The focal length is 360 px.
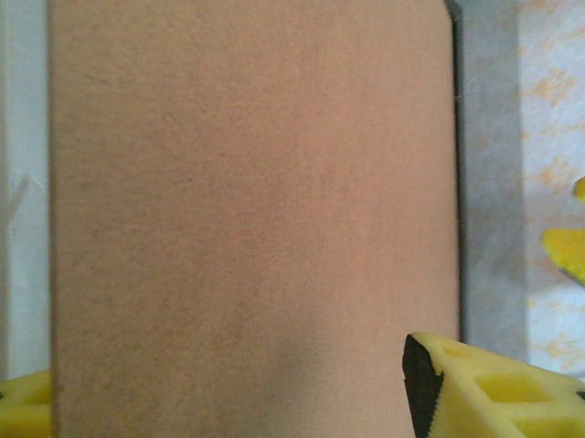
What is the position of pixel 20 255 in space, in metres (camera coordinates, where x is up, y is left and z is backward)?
(-0.009, 0.071, -0.095)

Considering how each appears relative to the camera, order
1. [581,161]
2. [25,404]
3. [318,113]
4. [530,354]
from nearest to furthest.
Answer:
[25,404] < [318,113] < [581,161] < [530,354]

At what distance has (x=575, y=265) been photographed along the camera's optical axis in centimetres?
31.5

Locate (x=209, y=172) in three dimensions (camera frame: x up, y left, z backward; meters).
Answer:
(0.014, 0.023, -0.106)

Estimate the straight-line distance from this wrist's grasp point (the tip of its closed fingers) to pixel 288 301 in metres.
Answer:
0.05

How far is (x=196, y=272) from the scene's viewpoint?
98 millimetres

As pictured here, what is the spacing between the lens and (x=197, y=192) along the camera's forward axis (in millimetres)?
101

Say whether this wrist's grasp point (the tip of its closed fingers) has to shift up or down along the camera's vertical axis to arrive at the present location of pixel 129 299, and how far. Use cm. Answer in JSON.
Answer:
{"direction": "up", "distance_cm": 1.7}

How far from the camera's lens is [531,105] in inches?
23.24

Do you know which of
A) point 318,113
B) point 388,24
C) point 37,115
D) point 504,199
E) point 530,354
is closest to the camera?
point 37,115

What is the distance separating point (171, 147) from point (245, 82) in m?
0.04

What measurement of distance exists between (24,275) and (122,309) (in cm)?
3.9

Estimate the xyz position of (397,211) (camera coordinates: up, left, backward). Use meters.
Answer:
(0.006, -0.072, -0.239)

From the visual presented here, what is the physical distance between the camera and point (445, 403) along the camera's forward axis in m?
0.07

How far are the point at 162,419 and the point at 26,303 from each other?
4.9 cm

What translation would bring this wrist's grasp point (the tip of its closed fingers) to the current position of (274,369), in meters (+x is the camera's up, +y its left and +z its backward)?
(-0.021, 0.006, -0.040)

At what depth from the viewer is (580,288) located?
1.820 feet

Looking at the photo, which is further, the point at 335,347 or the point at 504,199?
the point at 504,199

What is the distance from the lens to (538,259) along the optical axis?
0.59 m

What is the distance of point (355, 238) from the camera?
19.5cm

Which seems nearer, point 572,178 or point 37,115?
point 37,115

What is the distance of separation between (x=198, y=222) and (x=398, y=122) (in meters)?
0.18

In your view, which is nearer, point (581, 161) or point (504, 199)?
point (504, 199)

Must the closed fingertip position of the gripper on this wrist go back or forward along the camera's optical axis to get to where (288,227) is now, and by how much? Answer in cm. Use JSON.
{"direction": "forward", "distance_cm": 5.2}

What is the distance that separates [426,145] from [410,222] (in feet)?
0.22

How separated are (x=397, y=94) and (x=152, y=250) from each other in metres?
0.21

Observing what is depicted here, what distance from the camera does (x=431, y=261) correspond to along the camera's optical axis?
282 mm
